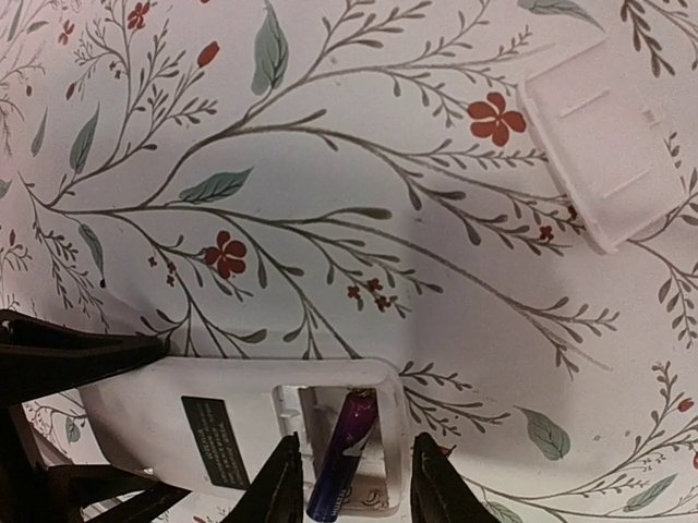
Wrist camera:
Ranking the spot at pixel (236, 357) and the spot at pixel (329, 135) by distance from the camera, which comes out farther?
1: the spot at pixel (329, 135) 2: the spot at pixel (236, 357)

2: the spot at pixel (236, 357)

Camera-to-spot at pixel (476, 413) range?
1: 101 mm 2: 421 mm 3: 206 mm 4: 49 mm

1: 101 mm

Give me the range from the camera to the spot at pixel (563, 22).
1: 47 mm 2: 75 mm

2: 75 mm

